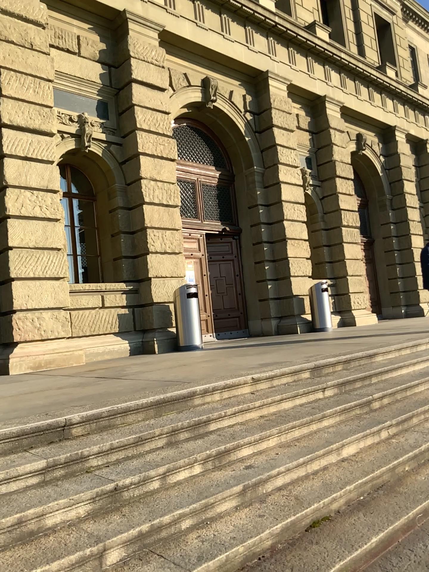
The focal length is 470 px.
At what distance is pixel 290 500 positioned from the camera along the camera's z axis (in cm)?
283

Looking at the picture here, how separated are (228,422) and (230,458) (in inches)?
18.9

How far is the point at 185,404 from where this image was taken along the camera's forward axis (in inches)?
147

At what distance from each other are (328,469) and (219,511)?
97 centimetres

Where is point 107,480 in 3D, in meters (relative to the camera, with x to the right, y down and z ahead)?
(-0.60, 1.13, 2.66)

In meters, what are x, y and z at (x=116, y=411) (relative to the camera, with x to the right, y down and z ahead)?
(-0.71, 0.95, 3.44)

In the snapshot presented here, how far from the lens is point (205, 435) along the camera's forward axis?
3.35 m

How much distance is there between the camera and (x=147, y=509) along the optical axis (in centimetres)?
252

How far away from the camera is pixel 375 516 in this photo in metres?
2.76

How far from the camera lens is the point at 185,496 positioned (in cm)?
268

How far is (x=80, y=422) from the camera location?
3166 mm

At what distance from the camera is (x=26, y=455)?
2.74 metres

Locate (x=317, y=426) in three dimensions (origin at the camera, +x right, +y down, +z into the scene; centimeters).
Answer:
(83, 118, 378)

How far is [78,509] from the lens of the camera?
2432 mm
